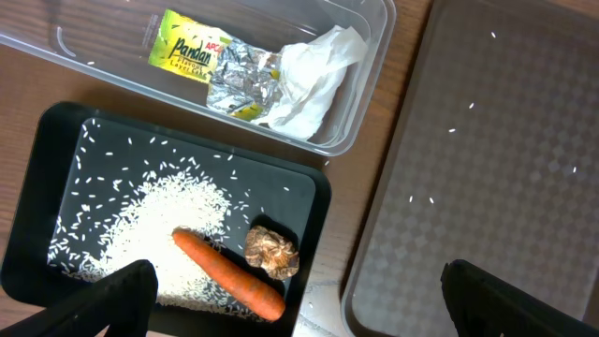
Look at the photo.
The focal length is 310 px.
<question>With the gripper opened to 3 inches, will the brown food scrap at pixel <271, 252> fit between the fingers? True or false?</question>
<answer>true</answer>
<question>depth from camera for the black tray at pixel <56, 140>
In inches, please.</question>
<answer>11.3 inches</answer>
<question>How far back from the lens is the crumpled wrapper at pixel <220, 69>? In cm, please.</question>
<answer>29.3 centimetres</answer>
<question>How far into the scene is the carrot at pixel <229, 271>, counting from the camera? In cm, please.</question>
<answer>30.4 centimetres</answer>
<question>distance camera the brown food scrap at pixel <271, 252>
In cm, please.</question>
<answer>30.4 centimetres</answer>
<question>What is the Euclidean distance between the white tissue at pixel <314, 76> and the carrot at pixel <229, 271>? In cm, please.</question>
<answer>20.9 centimetres</answer>
